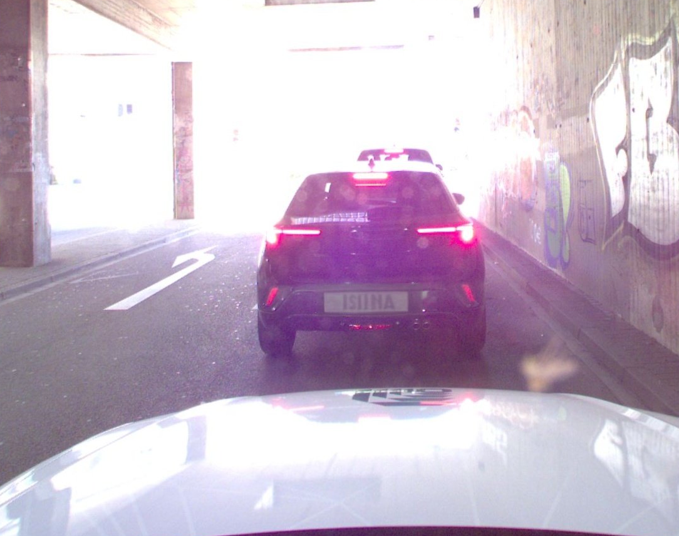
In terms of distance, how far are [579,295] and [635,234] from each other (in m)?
1.38

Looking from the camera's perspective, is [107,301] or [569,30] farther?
[107,301]

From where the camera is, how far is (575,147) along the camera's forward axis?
6.40m

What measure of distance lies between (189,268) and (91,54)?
1160 cm

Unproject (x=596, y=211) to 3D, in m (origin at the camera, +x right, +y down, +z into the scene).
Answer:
(2.58, -0.56, 5.86)

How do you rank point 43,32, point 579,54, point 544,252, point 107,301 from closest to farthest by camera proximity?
1. point 579,54
2. point 107,301
3. point 544,252
4. point 43,32

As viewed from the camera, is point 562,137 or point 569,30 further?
point 562,137

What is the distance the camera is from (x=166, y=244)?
38.9ft

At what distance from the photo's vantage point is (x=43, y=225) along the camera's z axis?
30.2 ft

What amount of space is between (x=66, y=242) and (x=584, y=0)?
33.1 ft

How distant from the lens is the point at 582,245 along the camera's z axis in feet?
20.9

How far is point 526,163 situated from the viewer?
8.87 m

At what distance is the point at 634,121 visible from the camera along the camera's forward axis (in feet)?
15.5

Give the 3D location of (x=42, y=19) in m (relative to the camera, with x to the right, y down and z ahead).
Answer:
(-4.32, -3.62, 8.81)

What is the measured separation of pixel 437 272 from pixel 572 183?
2946mm

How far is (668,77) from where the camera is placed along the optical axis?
13.5 feet

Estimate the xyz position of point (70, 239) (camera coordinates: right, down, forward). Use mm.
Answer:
(-5432, -677, 13051)

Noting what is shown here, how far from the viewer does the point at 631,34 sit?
462 cm

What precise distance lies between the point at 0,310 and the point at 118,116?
48.6m

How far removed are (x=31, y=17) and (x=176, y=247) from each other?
4402 mm

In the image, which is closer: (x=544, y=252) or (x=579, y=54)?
(x=579, y=54)

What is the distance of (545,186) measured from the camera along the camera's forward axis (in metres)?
7.79

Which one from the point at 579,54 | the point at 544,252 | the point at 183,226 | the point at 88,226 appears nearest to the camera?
the point at 579,54
